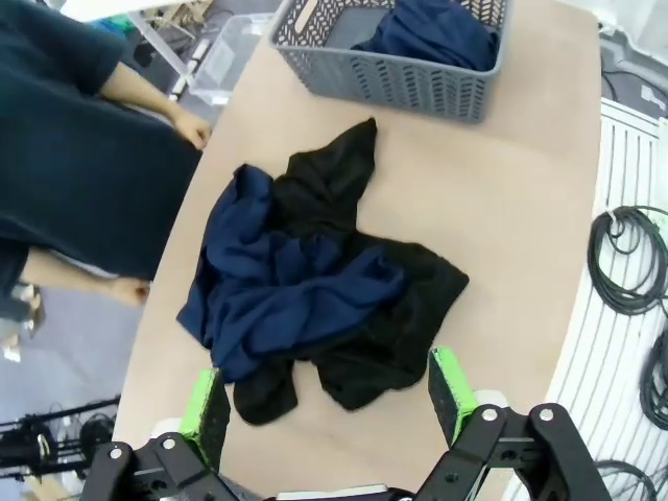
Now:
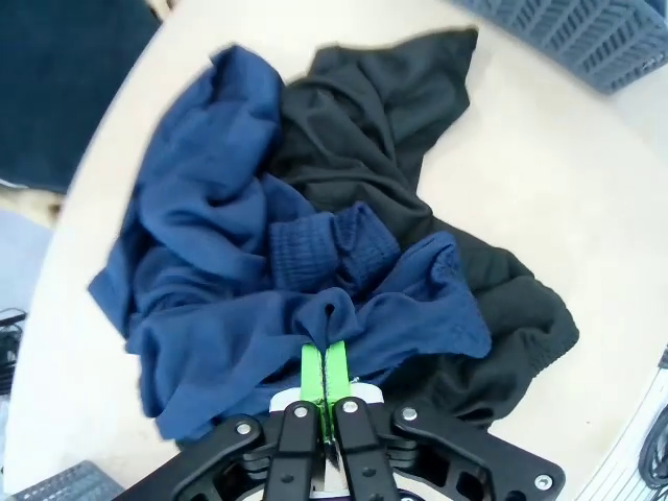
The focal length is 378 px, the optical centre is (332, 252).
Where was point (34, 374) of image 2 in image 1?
[140, 390]
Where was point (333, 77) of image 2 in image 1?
[297, 172]
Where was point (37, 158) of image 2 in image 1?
[128, 252]
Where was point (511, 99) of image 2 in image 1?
[406, 152]
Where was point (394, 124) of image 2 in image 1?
[332, 189]
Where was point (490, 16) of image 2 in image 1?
[384, 104]
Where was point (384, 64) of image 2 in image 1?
[322, 157]
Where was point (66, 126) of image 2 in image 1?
[146, 230]
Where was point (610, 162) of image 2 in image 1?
[485, 167]
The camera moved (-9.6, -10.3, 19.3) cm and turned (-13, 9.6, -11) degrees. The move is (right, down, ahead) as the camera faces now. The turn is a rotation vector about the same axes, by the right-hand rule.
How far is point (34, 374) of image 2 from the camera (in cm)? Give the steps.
In image 1: (140, 390)
Lens distortion: too large to triangulate
Depth by eye ≈ 31.8 cm
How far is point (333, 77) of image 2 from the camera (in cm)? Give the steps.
In image 1: (297, 172)
Lens distortion: too large to triangulate
Depth by eye ≈ 25.3 cm
